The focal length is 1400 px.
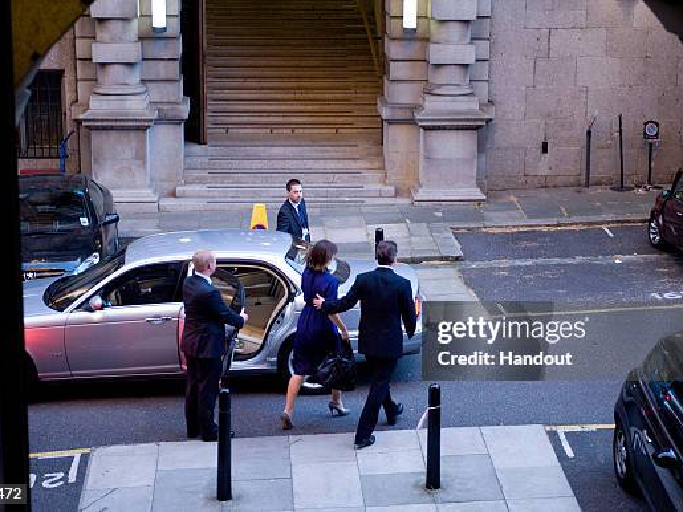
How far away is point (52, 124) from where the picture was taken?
24.3m

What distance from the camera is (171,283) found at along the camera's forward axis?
13.8 metres

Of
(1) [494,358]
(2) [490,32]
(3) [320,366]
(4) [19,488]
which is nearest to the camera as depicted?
(4) [19,488]

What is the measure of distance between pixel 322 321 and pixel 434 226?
9.43 metres

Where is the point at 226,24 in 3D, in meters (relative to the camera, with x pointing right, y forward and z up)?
(-2.33, 28.34, 4.67)

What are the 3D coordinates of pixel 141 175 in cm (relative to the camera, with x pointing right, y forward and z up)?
(-331, 2321, 133)

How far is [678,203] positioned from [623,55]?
17.7 feet

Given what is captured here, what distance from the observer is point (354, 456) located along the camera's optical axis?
1208 centimetres

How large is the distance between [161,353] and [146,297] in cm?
57

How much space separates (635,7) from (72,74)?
9.59 metres

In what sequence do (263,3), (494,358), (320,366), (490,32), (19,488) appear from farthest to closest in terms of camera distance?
(263,3) > (490,32) > (494,358) > (320,366) > (19,488)

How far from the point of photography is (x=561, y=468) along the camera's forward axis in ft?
38.9

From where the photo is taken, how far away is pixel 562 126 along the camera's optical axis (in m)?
24.2

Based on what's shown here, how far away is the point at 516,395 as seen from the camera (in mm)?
13944

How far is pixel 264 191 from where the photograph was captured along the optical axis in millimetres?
23398

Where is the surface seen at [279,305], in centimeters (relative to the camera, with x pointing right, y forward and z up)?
(-62, 1393, -49)

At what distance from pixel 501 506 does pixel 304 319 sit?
2.69 metres

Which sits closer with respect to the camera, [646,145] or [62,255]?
[62,255]

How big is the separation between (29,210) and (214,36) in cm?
1055

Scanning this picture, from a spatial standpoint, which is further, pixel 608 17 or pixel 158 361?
pixel 608 17

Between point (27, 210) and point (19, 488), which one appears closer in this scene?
point (19, 488)

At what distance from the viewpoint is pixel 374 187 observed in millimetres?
23654

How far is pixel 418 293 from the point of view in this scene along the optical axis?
14582mm
